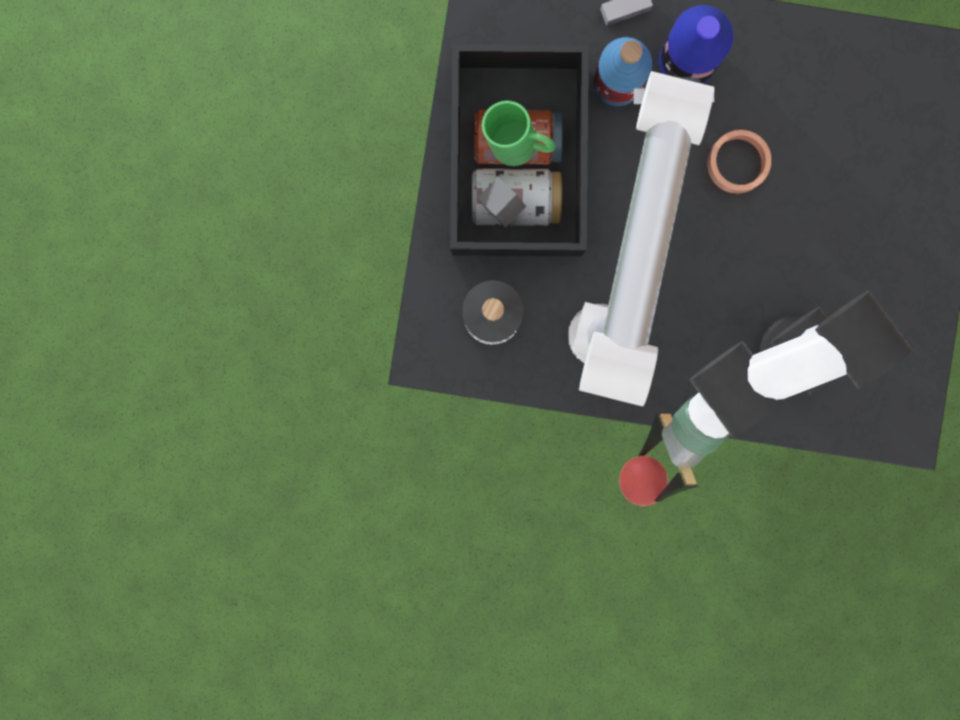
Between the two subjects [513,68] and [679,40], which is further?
[513,68]

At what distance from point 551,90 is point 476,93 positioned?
0.381 ft

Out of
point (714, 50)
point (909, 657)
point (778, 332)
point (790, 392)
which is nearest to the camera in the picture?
point (790, 392)

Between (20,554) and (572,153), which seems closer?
(572,153)

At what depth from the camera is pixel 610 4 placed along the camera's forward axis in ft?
10.452

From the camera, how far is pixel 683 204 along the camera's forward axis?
3.225m

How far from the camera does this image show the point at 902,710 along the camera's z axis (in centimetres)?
390.5

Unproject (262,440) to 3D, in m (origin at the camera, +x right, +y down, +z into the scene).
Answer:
(-0.408, 0.151, 3.913)

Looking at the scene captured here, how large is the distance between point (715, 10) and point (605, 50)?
0.170 meters

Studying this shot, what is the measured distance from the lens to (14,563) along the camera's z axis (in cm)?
391.3

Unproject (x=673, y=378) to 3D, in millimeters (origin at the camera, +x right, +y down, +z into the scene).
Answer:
(299, 29, 3223)

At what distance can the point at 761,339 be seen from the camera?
3.223 m

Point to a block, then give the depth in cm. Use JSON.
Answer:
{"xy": [624, 9], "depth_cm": 318.6}

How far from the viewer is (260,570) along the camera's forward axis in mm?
3911

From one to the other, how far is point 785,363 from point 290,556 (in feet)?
4.736

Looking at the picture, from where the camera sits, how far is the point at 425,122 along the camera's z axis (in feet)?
12.853

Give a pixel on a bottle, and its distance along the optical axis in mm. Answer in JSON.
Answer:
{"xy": [622, 71], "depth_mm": 2998}

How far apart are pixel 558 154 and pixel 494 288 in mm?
299

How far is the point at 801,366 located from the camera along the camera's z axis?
273.0 centimetres
